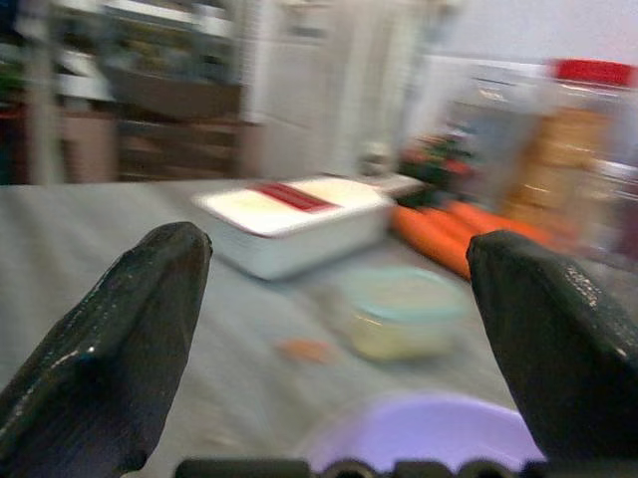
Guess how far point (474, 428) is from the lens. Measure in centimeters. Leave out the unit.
15.9

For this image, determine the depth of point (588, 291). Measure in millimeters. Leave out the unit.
66

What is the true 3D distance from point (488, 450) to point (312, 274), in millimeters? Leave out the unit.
237

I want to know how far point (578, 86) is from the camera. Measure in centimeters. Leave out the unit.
49.9

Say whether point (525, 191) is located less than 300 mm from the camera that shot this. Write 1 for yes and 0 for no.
0

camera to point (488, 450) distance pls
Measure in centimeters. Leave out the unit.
15.7

